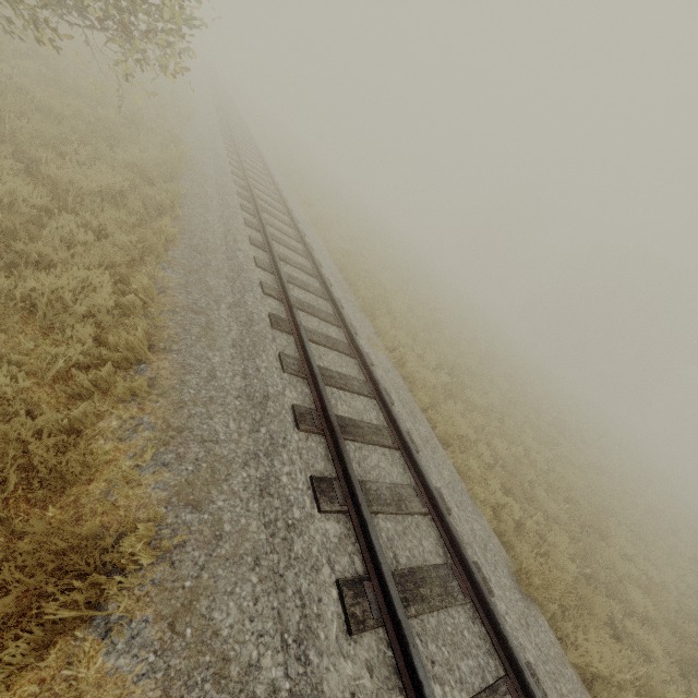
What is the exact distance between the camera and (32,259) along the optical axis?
13.9ft

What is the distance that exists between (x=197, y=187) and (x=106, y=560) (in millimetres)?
9242

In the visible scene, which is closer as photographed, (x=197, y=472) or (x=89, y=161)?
(x=197, y=472)

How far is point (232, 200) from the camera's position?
9.91 m

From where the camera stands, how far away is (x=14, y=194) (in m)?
4.82

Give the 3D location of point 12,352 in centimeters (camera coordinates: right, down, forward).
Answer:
(-354, 4, 367)

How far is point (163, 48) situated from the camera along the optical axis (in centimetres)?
662

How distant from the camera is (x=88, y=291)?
4559 mm

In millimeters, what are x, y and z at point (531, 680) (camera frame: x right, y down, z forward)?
(1878, 3403, 3588)

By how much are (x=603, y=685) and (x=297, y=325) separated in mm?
7106

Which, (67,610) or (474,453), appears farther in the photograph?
(474,453)

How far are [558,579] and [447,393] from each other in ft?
19.9

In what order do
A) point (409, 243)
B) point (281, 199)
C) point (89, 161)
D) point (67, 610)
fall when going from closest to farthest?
point (67, 610), point (89, 161), point (281, 199), point (409, 243)

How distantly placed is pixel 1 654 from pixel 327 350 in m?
5.23

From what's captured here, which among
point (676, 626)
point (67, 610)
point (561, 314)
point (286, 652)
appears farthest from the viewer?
point (561, 314)

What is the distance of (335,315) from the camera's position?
8.11m

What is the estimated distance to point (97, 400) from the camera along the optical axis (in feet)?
12.3

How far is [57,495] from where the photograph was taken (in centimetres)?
298

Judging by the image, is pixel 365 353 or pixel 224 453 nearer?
pixel 224 453

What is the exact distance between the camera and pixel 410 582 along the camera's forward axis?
3758mm

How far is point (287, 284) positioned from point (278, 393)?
3.12 metres
